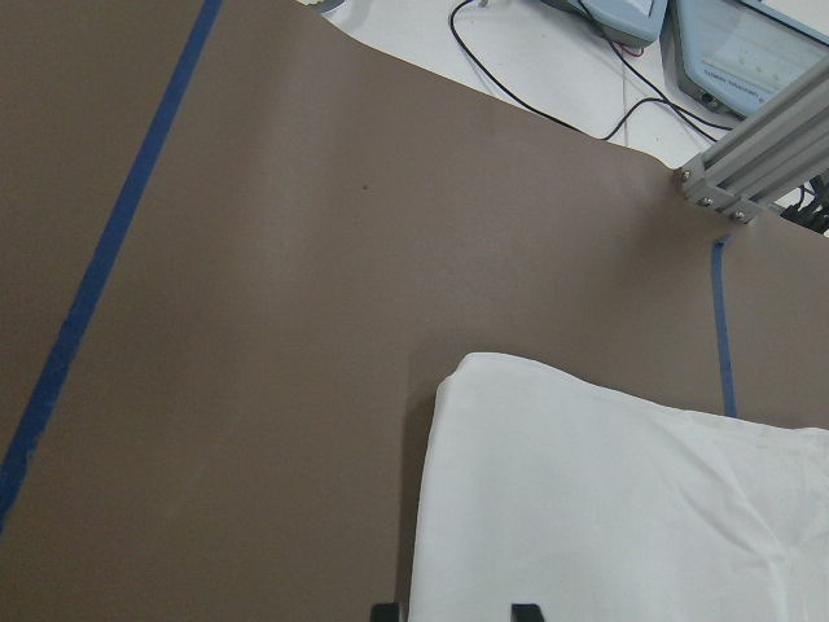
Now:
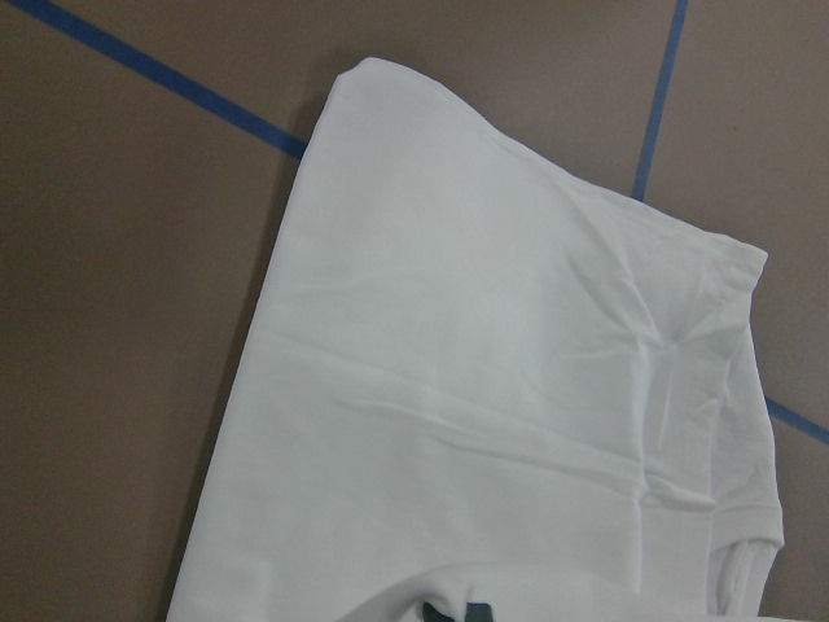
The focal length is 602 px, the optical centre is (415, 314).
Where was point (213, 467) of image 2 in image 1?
out of view
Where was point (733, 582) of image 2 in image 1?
out of view
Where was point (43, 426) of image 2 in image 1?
out of view
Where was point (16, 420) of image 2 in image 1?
out of view
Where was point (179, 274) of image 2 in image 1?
out of view
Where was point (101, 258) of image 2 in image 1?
out of view
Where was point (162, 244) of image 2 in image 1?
out of view
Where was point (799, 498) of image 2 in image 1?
out of view
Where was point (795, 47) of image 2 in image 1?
out of view
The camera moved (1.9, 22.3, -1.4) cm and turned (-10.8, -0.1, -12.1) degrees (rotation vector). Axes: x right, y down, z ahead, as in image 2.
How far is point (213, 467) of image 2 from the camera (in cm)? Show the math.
Same point in image 1: out of view, so can't triangulate
Estimated depth ≈ 26.5 cm
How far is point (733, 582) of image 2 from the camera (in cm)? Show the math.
Same point in image 1: out of view, so can't triangulate
Estimated depth ≈ 38.8 cm
